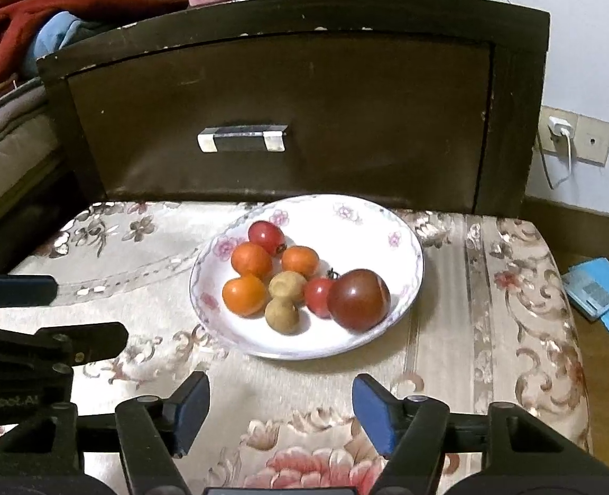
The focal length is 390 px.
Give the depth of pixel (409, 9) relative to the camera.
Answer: ~26.1 centimeters
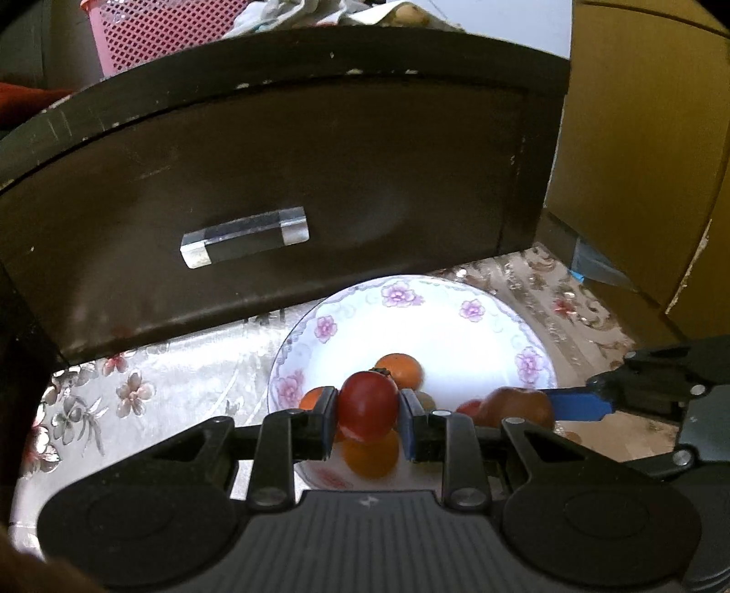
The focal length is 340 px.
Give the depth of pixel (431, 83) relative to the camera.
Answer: ~18.8 centimeters
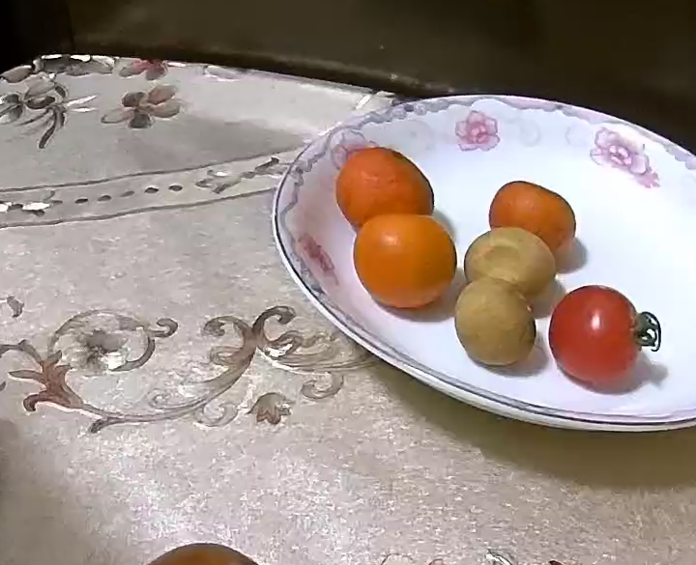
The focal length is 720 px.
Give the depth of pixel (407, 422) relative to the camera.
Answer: ~20.7 centimeters
